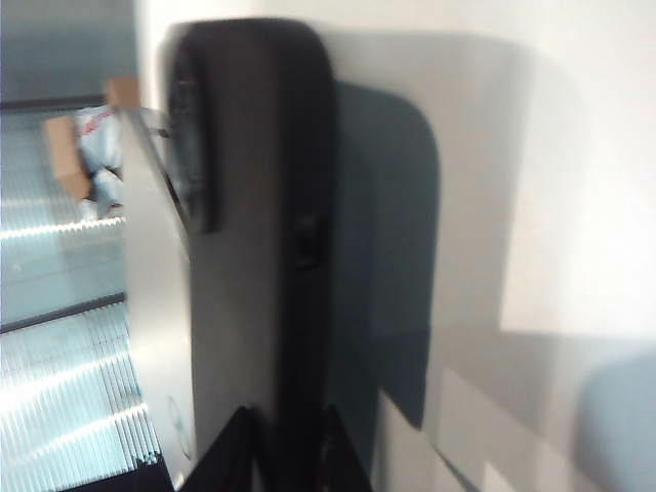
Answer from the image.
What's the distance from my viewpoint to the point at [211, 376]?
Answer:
From the lens, the point at [211, 376] is about 12.3 centimetres away.
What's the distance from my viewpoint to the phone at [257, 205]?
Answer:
From the lens, the phone at [257, 205] is about 8.3 centimetres away.
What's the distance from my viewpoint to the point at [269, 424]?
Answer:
From the lens, the point at [269, 424] is about 9.0 centimetres away.
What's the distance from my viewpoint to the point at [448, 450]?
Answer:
From the lens, the point at [448, 450] is about 8.8 centimetres away.
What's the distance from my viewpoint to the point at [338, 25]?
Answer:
From the lens, the point at [338, 25] is about 8.5 centimetres away.
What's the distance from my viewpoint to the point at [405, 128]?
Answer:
From the lens, the point at [405, 128] is about 7.6 centimetres away.
